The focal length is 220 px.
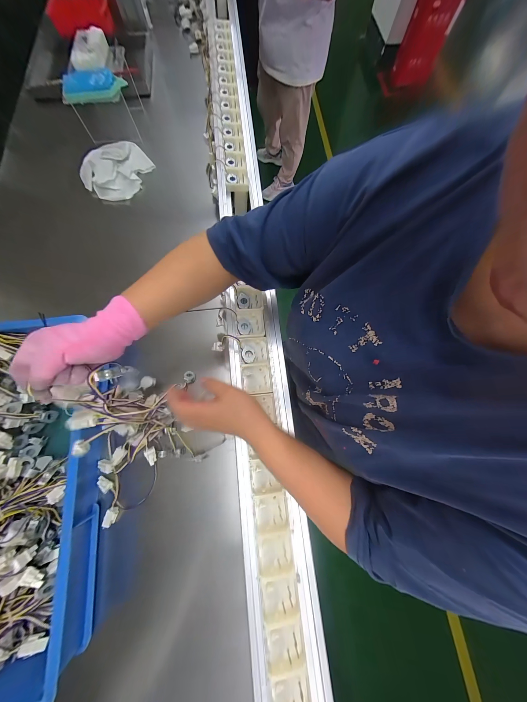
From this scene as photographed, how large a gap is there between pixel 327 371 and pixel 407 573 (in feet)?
0.656

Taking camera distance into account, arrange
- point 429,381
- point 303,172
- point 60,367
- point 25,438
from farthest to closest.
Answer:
point 303,172 > point 25,438 > point 60,367 > point 429,381

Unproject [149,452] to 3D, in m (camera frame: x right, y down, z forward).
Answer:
(-0.226, 0.200, 0.439)

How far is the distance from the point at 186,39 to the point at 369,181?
1.370 meters

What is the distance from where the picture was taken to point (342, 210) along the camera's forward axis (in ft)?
0.644

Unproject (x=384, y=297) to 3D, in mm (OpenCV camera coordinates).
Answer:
(110, -49, 203)

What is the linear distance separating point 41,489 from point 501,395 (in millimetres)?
629

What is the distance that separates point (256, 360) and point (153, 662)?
0.723 m

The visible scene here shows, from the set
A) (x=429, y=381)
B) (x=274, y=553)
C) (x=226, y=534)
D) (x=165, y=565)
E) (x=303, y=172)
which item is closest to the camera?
(x=429, y=381)

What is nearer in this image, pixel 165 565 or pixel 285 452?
pixel 285 452

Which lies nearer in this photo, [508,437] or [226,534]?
[508,437]

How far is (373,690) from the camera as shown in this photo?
1.186m

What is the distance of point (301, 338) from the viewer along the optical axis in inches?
11.29

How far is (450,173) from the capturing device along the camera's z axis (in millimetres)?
154

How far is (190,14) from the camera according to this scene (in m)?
0.879

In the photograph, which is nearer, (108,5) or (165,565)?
(165,565)

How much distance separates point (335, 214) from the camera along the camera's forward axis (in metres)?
0.204

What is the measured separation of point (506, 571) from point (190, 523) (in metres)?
0.844

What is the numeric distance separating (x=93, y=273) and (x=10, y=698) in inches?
67.32

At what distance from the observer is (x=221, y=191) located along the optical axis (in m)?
0.523

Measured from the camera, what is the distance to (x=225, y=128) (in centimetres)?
55.2

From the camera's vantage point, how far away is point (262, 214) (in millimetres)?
259

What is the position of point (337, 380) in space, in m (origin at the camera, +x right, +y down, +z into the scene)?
(0.086, 0.034, 0.261)
